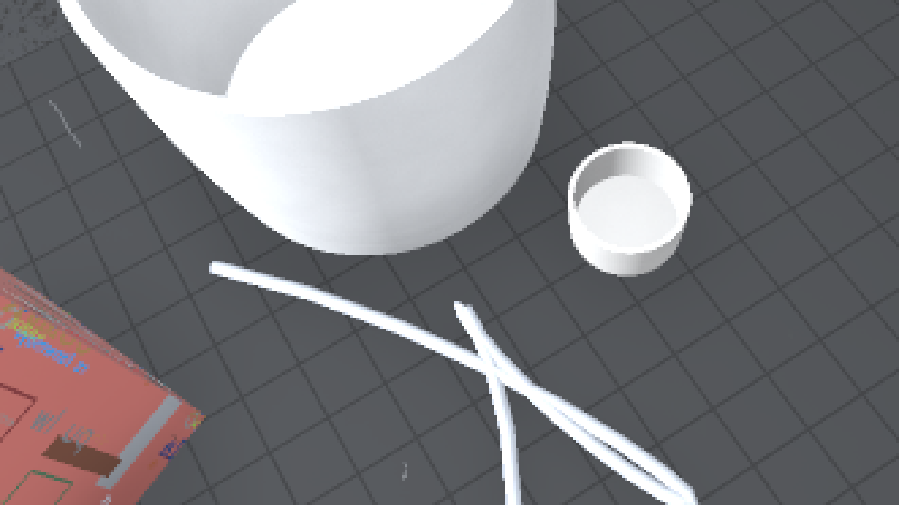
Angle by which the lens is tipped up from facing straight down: 24°
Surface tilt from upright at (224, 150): 2°
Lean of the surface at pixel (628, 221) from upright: 90°
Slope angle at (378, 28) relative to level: 0°
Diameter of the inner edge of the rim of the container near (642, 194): 0.040 m
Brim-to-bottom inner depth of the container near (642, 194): 0.021 m
